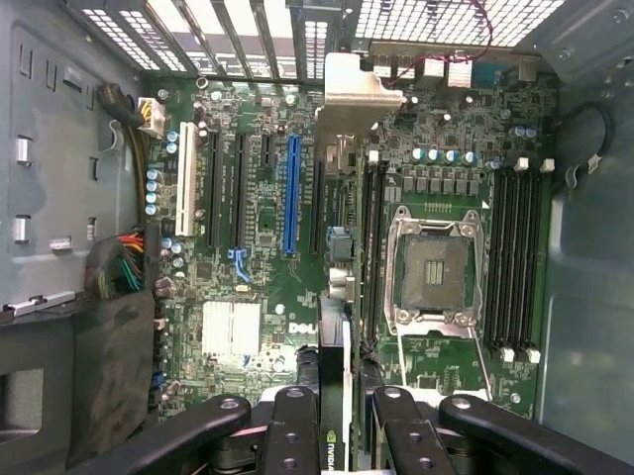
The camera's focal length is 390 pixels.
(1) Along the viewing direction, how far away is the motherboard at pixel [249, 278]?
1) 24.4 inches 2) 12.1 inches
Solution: 2
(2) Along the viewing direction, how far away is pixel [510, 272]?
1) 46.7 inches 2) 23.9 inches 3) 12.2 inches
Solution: 3
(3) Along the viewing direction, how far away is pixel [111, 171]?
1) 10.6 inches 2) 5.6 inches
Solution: 1
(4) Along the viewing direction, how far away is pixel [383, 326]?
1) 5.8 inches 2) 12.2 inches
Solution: 2
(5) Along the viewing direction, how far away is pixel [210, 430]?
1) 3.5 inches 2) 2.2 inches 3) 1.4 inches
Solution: 1
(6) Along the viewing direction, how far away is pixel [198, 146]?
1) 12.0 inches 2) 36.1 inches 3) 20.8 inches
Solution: 1
